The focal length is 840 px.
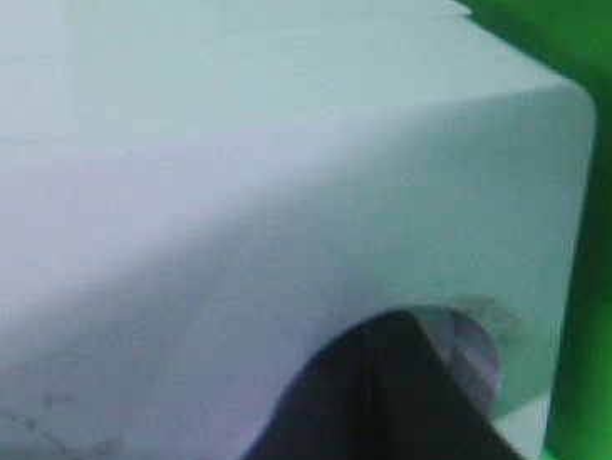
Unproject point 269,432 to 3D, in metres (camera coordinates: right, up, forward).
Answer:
(-0.004, -0.020, 0.086)

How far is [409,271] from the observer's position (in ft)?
0.350

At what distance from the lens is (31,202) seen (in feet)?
0.275

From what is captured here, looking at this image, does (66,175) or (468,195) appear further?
(468,195)

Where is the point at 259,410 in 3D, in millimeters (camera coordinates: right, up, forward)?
(-5, -19, 89)

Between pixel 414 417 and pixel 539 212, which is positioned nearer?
pixel 414 417

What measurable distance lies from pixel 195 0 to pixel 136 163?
50 mm

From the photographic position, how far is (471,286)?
0.113m

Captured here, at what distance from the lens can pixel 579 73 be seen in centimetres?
13.0

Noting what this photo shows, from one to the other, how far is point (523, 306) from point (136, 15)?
0.069m

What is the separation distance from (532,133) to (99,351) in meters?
0.059

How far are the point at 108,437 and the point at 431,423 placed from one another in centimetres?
3.6

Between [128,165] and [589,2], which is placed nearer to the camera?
[128,165]

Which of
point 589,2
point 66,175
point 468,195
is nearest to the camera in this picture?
point 66,175

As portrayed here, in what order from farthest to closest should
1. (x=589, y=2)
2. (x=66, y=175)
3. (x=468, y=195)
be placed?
(x=589, y=2) → (x=468, y=195) → (x=66, y=175)

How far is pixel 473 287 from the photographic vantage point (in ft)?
0.372

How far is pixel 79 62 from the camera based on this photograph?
0.103m

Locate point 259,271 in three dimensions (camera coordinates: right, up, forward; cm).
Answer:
(-0.5, -0.5, 9.7)

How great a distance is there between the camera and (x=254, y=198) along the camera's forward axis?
93 millimetres

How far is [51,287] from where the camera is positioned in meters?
0.087

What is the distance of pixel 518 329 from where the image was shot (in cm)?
12.1

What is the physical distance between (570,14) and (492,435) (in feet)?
0.246

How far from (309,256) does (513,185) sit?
0.030 m
